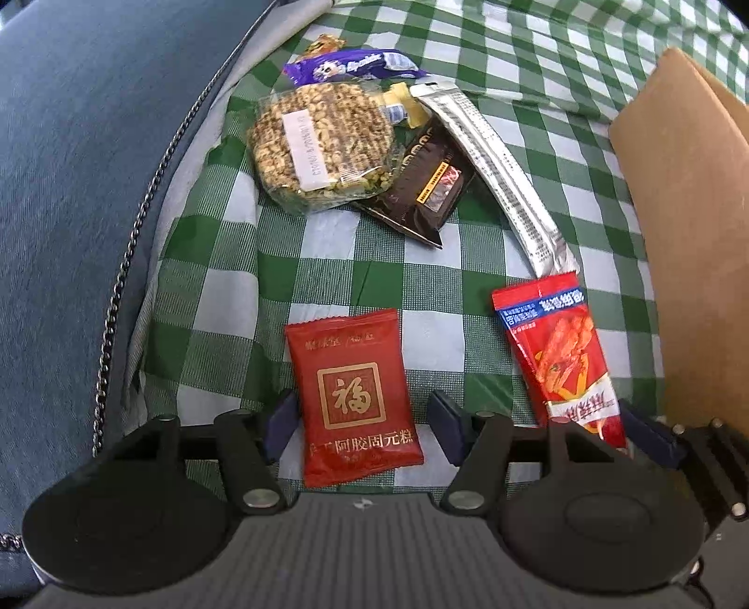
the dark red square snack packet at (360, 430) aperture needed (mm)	48
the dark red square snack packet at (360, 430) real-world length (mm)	77
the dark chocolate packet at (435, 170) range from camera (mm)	197
